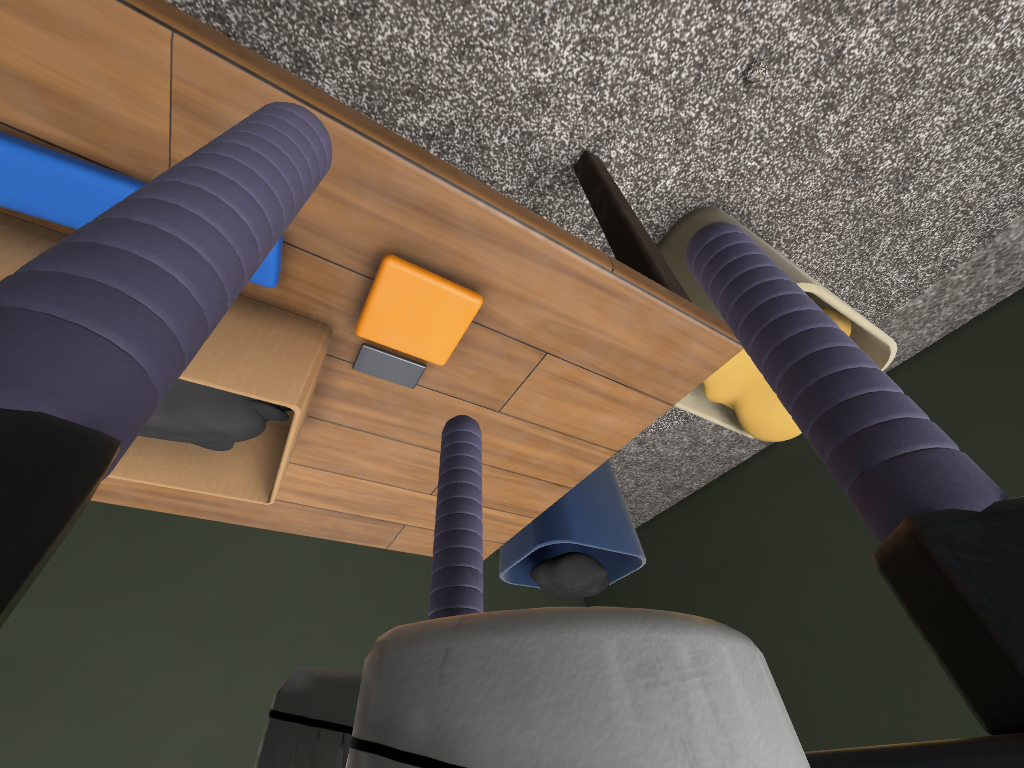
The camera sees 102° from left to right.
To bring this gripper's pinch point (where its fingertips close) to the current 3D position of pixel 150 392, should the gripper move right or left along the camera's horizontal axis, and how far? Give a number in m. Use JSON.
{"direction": "left", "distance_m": 0.034}

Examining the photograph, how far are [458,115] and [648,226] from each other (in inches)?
24.83

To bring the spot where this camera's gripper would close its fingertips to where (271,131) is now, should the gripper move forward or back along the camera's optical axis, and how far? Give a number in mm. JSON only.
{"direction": "back", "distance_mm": 60}

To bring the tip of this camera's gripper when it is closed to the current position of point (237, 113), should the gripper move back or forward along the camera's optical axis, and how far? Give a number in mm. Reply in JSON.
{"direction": "forward", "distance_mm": 223}

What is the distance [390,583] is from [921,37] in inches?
115.08

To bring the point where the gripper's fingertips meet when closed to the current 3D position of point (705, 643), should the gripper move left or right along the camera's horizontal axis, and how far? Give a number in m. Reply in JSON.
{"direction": "right", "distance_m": 0.024}

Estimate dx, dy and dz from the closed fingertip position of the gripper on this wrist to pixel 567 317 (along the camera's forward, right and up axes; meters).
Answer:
(0.399, 0.076, 0.056)

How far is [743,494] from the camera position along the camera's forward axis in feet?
7.21

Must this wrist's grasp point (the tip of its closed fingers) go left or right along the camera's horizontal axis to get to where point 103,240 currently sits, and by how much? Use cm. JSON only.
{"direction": "left", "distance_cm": 4.1}

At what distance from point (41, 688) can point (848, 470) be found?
2547 mm

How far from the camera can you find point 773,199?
1238mm

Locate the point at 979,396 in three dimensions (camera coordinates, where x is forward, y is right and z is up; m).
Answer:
(1.535, 1.732, -0.046)

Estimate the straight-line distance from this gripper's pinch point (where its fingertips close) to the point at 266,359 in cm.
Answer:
39.8

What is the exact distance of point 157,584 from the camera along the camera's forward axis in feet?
6.11

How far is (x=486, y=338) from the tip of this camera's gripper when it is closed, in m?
0.42

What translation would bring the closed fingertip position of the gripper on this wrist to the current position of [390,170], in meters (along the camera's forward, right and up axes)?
(0.262, -0.113, 0.176)

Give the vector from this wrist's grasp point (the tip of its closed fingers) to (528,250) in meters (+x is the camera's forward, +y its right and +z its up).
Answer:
(0.330, 0.023, 0.120)

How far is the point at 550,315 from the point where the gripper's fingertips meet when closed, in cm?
40.3

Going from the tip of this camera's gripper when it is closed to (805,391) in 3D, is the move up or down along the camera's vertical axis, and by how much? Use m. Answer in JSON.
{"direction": "down", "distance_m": 0.032}

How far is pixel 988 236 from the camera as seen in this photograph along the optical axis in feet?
4.49
